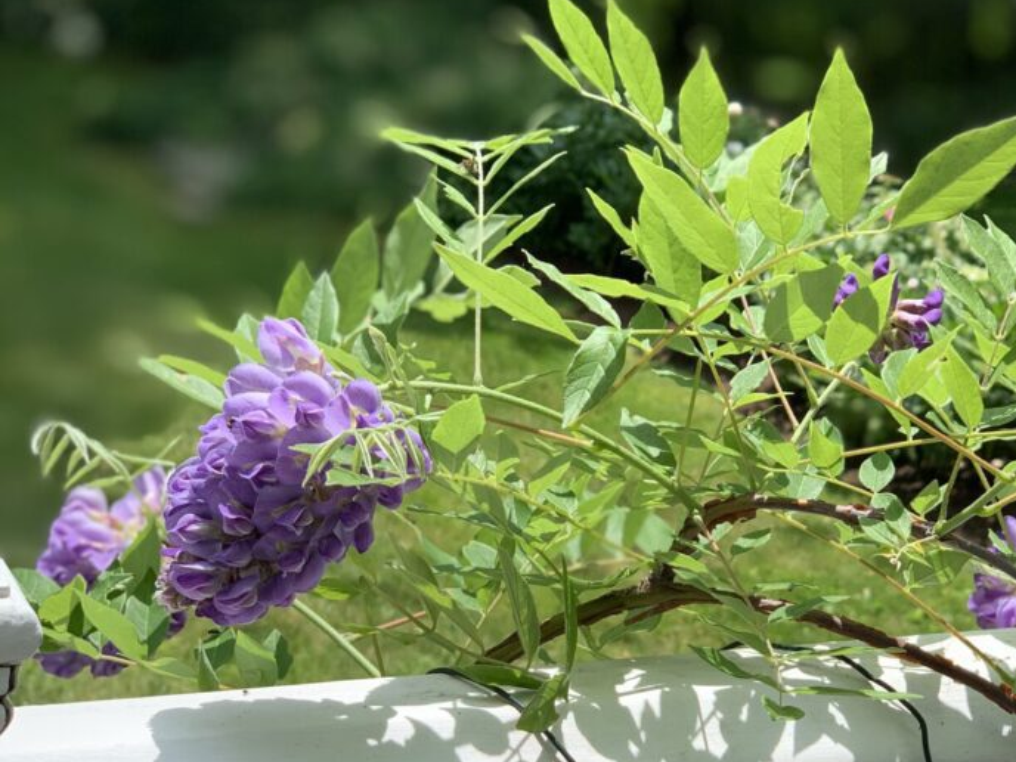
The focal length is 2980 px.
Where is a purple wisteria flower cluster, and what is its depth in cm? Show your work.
Pixel: (272, 488)
Opposite edges: (198, 612), (341, 375)
Apparent size = √((341 − 198)² + (612 − 375)²) = 277 px
Physical size ≈ 8.7 cm
Distance from the camera = focal length × physical size / apparent size = 2980 × 8.7 / 277 = 93.6 cm
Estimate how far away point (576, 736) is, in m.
0.981
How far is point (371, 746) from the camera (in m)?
0.957
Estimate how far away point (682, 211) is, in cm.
90.7
